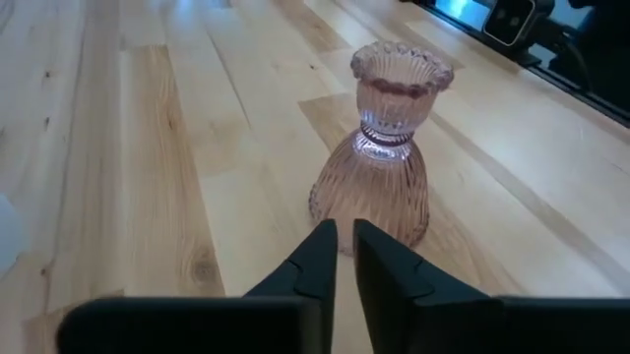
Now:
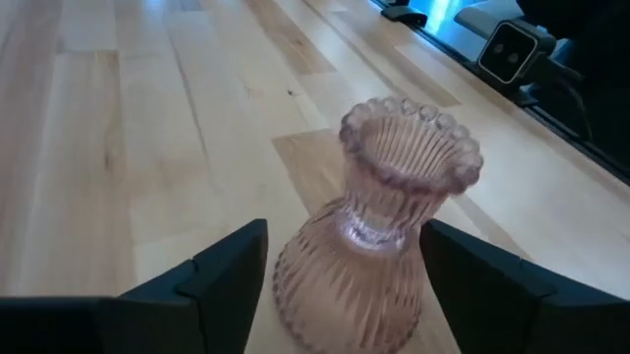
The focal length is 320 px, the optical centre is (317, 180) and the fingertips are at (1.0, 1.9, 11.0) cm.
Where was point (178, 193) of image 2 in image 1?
[227, 144]
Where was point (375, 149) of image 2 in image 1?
[378, 74]
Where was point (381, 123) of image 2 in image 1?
[383, 59]
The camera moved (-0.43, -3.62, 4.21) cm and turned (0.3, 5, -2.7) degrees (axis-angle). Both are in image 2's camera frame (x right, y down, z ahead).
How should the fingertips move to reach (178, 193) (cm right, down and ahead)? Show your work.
Match in image 1: (227, 144)
Lens distortion: small
Without the rotation = (227, 144) rotated by (-0.3, -5, 2.7) degrees = (198, 140)
Parallax in y = 140 - 193 = -53 px
Pixels from centre = 140 - 180 = -40 px
Depth = (focal length * move down - pixels from centre * move ahead) / parallax = (320 * (-3.62) - (-40) * 4.21) / (-53) = (-1158.4 - (-168.4)) / (-53) = -990 / (-53) = 18.7 cm
Right of the camera = (x - centre x) * depth / focal length = (178 - 317) * 18.7 / 320 = -8.1 cm
Down from the camera = (y - centre y) * depth / focal length = (193 - 180) * 18.7 / 320 = 0.8 cm
Offset = (right, down, depth) - fingertips = (-8.1, 0.8, 18.7) - (1.0, 1.9, 11.0) = (-9.1, -1.1, 7.7) cm
Between the fingers? no
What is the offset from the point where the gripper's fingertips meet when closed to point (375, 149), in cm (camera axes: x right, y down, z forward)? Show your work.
Match in image 1: (378, 74)
Lens distortion: small
Without the rotation = (378, 74) rotated by (-0.3, -5, 2.7) degrees = (354, 80)
Parallax in y = 80 - 149 = -69 px
Pixels from centre = 80 - 180 = -100 px
Depth = (focal length * move down - pixels from centre * move ahead) / parallax = (320 * (-3.62) - (-100) * 4.21) / (-69) = (-1158.4 - (-421)) / (-69) = -737.4 / (-69) = 10.7 cm
Right of the camera = (x - centre x) * depth / focal length = (375 - 317) * 10.7 / 320 = 1.9 cm
Down from the camera = (y - centre y) * depth / focal length = (149 - 180) * 10.7 / 320 = -1.0 cm
Offset = (right, down, depth) - fingertips = (1.9, -1.0, 10.7) - (1.0, 1.9, 11.0) = (0.9, -2.9, -0.3) cm
Between the fingers? no
